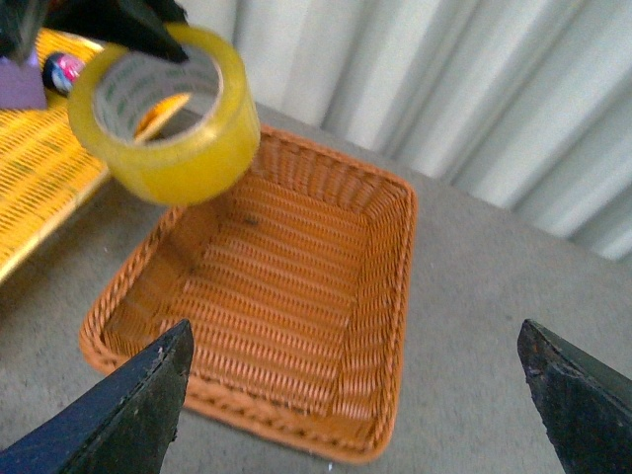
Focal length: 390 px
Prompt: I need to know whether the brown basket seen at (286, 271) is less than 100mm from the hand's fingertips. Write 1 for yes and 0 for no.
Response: 0

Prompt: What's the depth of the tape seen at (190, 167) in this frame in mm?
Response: 225mm

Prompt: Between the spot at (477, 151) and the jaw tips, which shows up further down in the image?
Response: the jaw tips

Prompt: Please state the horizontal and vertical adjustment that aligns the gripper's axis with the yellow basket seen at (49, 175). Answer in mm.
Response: left: 293mm, down: 77mm

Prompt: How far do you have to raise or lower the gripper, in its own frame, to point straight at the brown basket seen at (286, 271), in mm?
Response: down: 168mm

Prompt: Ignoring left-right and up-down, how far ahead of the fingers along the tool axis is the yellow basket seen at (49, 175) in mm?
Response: 318mm

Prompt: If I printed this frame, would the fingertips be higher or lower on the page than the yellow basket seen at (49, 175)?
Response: lower

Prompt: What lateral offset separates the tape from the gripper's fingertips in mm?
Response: left: 81mm

